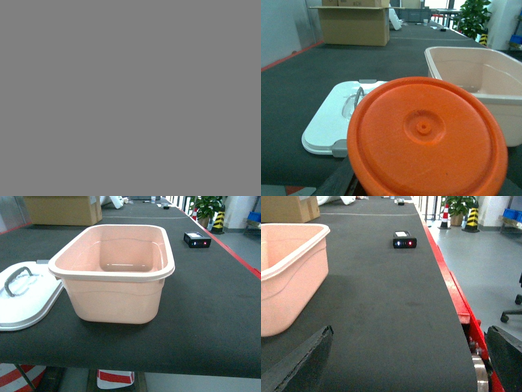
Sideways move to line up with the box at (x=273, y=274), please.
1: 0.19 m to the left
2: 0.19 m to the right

1

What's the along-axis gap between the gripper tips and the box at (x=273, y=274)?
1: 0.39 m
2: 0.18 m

2

